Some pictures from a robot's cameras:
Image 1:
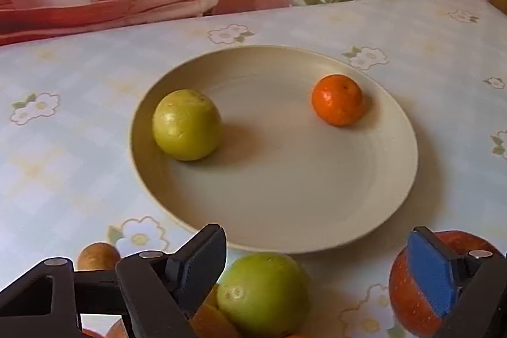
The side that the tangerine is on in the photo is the right.
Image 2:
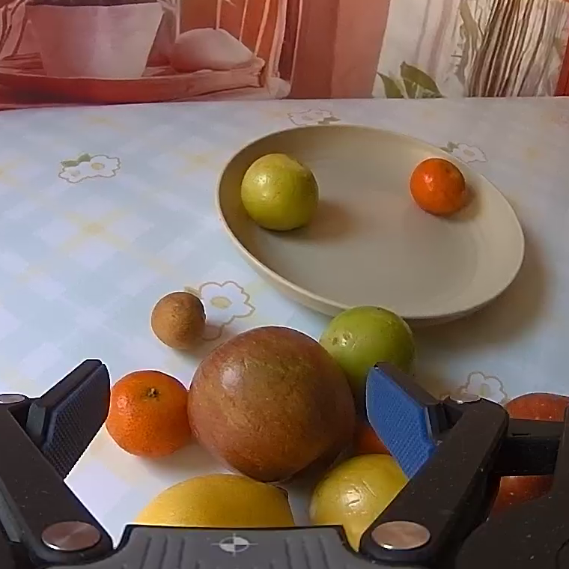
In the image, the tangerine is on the left.
